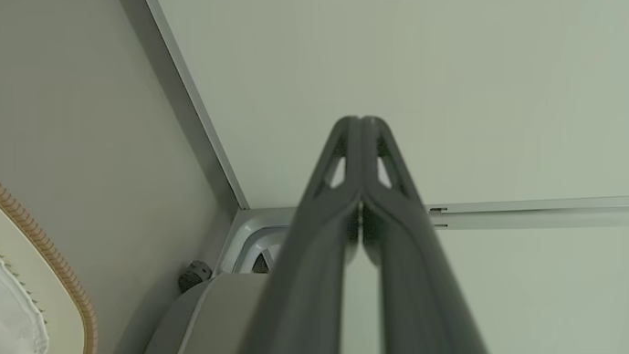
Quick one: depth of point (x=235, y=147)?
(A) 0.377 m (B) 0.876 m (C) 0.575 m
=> (B)
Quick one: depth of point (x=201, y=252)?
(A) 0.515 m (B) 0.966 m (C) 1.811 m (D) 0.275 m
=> (B)
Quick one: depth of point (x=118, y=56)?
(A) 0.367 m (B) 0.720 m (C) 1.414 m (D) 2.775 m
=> (B)
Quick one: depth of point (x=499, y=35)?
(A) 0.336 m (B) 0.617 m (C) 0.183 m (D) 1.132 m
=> (B)
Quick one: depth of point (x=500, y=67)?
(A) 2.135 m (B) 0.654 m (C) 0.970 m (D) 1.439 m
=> (B)
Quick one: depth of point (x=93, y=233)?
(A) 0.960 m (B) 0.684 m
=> (B)
